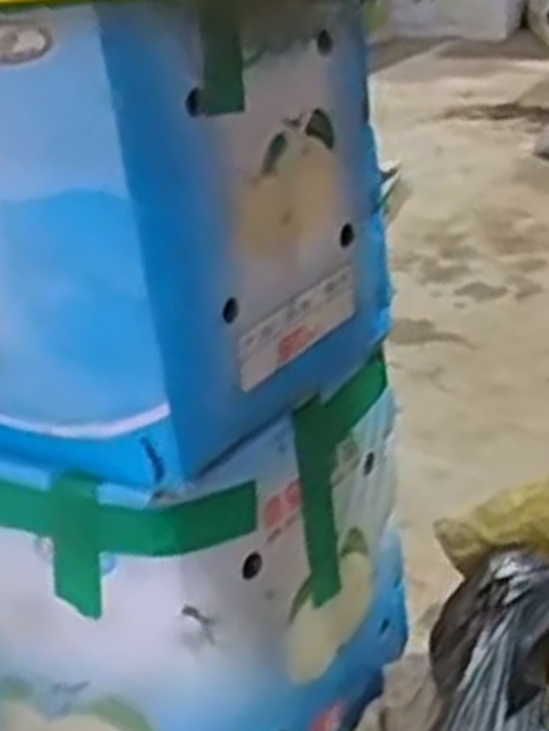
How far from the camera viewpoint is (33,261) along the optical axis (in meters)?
0.864

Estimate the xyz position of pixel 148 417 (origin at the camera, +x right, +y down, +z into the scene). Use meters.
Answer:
(-0.086, 0.035, 0.896)

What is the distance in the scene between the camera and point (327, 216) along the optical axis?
100.4cm

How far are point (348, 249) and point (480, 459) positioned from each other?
0.676 metres

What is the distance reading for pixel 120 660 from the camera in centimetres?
102.4

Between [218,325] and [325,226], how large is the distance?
0.465ft

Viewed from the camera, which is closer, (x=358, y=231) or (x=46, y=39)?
(x=46, y=39)

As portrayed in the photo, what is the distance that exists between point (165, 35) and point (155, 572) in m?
0.393

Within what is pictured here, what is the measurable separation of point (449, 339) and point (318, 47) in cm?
118.7

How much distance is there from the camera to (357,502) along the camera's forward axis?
3.766 feet

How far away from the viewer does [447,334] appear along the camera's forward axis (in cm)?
213.3

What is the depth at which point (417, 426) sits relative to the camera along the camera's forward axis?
5.667 ft

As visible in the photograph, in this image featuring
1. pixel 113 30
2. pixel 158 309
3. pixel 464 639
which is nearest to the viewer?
pixel 464 639

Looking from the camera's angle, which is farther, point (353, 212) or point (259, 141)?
point (353, 212)

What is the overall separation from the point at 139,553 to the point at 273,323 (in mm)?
196

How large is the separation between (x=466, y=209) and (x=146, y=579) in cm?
167.7

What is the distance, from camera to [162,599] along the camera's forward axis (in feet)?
3.226

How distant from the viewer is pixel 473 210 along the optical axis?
8.270ft

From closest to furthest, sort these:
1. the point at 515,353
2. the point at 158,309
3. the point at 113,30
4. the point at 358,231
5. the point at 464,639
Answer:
the point at 464,639 < the point at 113,30 < the point at 158,309 < the point at 358,231 < the point at 515,353

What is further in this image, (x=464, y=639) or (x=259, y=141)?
(x=259, y=141)

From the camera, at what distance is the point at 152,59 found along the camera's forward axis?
805 mm

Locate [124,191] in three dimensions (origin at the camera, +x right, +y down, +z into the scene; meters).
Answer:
(-0.093, -0.108, 0.816)

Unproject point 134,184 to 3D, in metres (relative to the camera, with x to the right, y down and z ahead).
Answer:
(-0.087, -0.113, 0.817)
